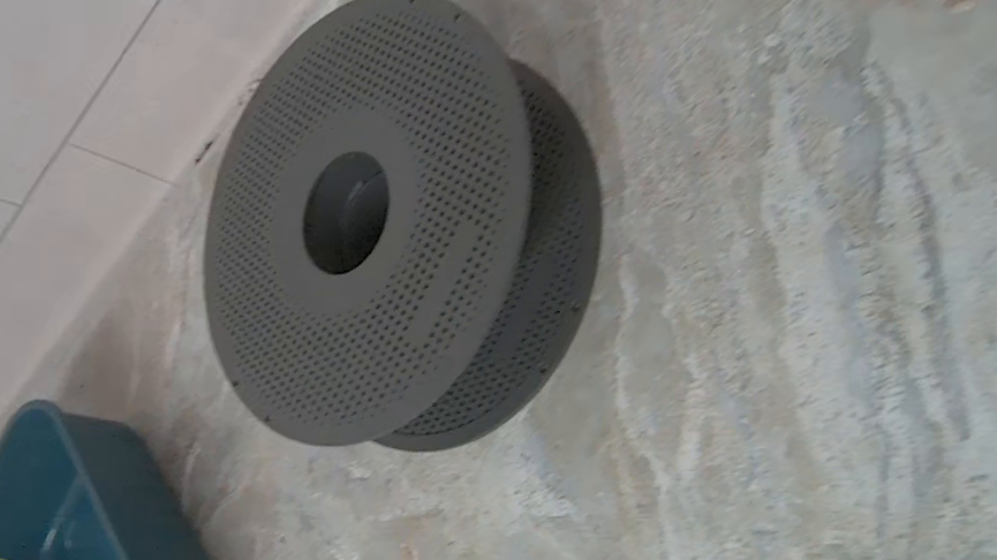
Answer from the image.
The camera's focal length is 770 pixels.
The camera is 12.4 inches above the floor.
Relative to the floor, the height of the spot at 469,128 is 2.6 inches.
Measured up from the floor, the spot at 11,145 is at 3.8 inches.
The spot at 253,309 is 2.6 inches above the floor.
